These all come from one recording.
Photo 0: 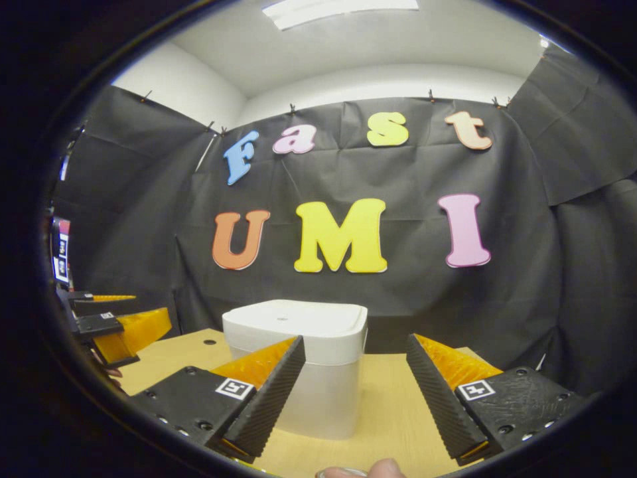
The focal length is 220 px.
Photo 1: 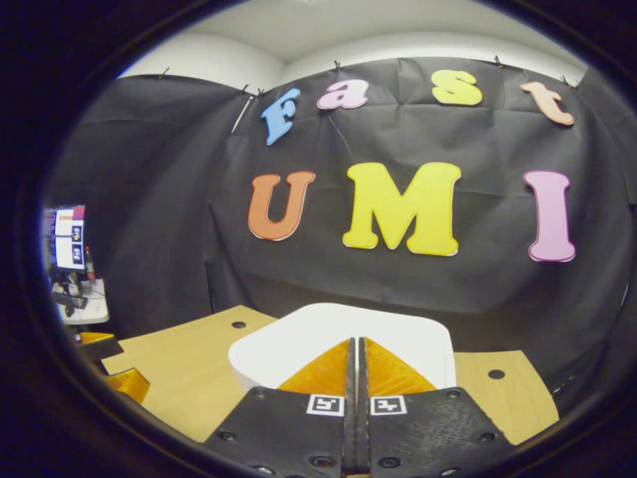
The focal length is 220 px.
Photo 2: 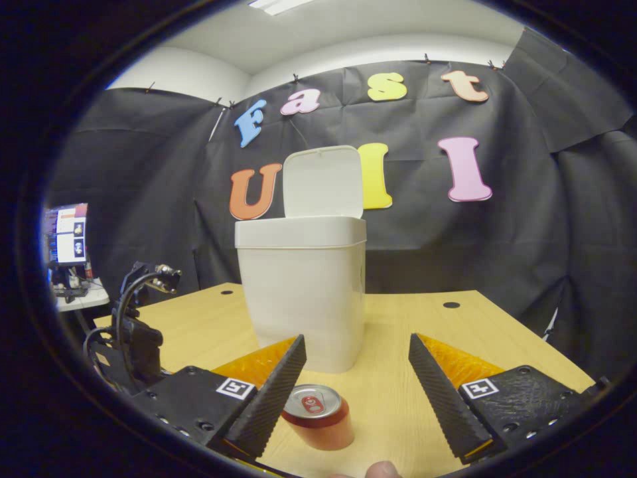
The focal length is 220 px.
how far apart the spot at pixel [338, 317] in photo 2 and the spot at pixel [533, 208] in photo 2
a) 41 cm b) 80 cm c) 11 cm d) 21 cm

b

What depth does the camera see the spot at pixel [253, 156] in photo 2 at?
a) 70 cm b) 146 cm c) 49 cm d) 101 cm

d

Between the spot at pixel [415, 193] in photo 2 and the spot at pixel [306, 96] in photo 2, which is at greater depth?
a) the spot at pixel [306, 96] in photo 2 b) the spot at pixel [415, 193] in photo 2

a

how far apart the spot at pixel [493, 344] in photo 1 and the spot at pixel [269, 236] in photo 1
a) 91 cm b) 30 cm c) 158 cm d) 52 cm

a

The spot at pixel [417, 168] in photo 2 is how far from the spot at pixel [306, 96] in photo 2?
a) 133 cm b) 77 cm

b

